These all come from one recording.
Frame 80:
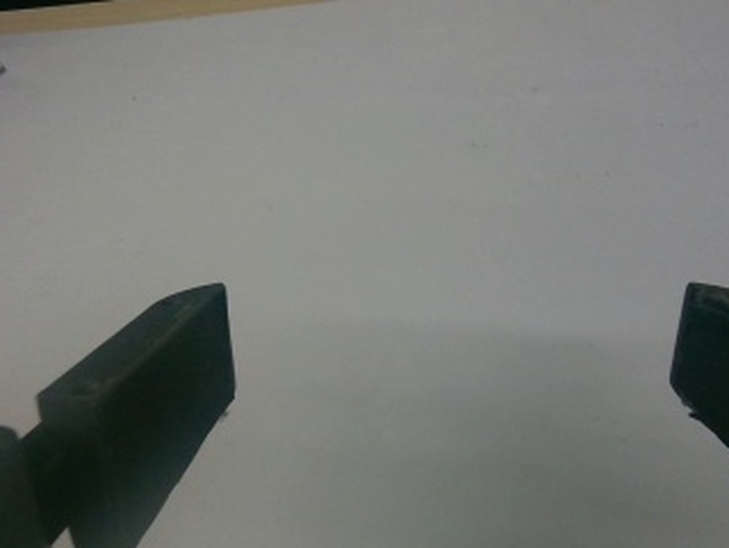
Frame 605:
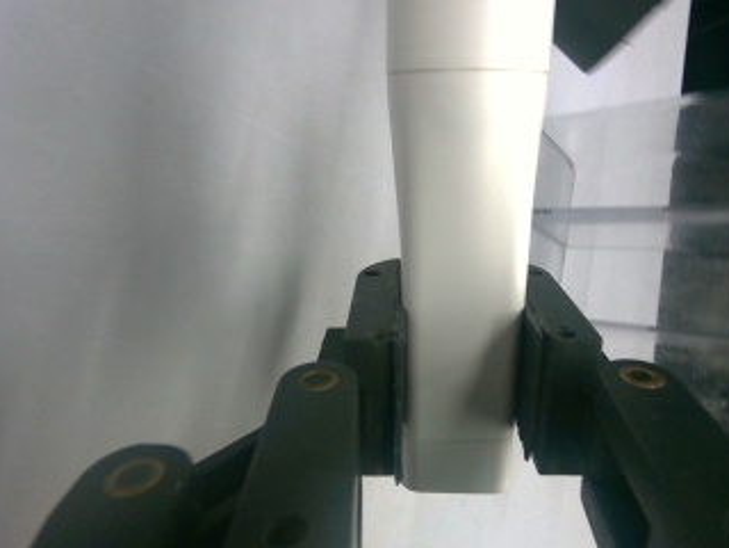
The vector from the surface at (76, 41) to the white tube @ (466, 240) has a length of 7.4 cm.
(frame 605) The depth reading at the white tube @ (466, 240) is 7.6 cm.
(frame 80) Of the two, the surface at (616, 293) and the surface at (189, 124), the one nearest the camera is the surface at (616, 293).
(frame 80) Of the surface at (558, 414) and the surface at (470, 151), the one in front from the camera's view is the surface at (558, 414).
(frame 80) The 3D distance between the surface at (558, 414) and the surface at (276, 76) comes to 26.2 cm.
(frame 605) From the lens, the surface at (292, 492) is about 5.1 cm away.
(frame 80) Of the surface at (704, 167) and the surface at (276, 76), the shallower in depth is the surface at (704, 167).
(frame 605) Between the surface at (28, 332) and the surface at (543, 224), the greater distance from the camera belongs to the surface at (543, 224).
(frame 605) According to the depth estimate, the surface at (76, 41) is 8.7 cm from the camera.
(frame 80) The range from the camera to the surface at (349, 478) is 15.8 cm.
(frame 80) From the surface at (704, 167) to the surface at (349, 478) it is 19.1 cm.
